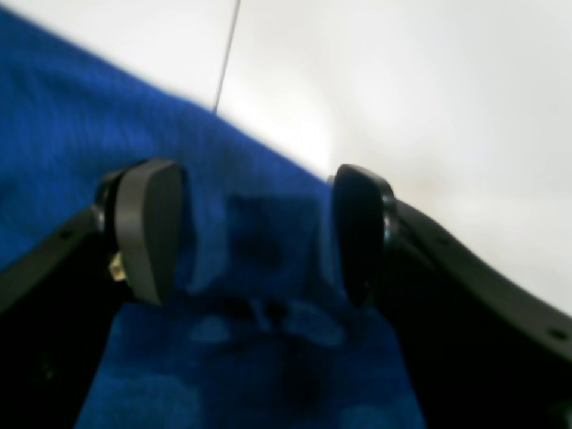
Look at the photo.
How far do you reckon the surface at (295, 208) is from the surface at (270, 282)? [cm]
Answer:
2.7
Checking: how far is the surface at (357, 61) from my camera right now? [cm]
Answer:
11.9
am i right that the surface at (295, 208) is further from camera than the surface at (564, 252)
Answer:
No.
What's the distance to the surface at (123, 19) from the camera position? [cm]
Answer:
10.8
